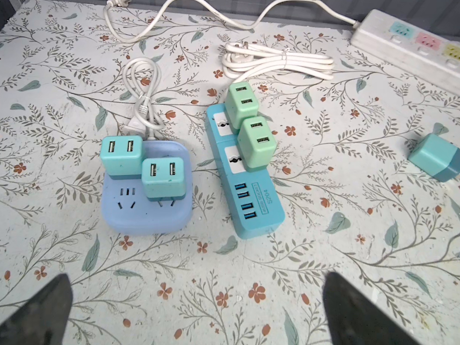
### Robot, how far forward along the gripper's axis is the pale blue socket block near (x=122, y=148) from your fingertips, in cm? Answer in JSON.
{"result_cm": 16.0}

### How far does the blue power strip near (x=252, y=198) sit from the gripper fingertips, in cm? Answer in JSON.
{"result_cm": 19.1}

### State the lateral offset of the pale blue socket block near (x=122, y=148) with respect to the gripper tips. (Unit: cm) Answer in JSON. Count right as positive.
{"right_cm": -7.0}

